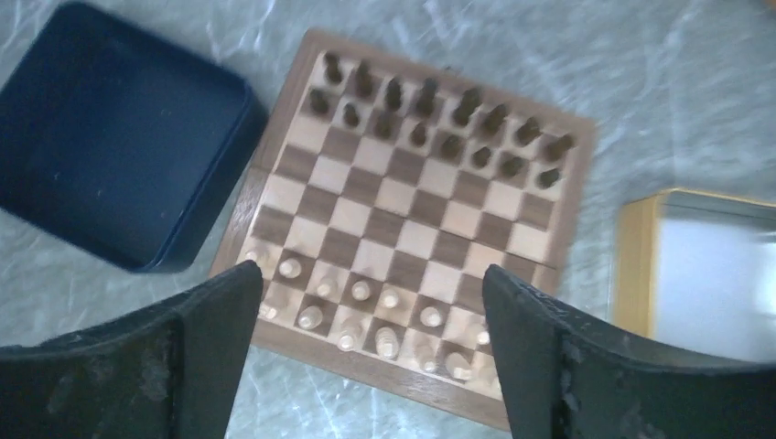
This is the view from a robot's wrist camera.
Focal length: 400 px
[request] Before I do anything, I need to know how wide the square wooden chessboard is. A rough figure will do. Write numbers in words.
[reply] Two hundred eighty-six millimetres.
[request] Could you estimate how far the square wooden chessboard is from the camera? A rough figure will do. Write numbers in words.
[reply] Three hundred forty-six millimetres.
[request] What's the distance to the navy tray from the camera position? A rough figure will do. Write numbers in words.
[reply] Three hundred seventy-seven millimetres.
